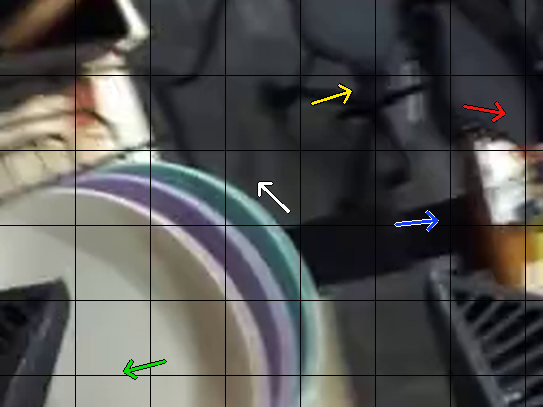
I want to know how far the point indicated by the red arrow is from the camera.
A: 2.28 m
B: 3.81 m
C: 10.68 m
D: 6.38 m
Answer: A
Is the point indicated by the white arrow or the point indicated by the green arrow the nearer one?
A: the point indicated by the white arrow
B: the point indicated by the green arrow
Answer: B
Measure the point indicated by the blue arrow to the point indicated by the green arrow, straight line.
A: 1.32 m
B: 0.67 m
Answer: A
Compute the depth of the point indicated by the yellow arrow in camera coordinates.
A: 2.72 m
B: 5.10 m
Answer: A
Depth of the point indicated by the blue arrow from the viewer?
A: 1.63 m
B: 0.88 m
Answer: A
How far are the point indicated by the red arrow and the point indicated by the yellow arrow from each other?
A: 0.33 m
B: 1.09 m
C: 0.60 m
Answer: C
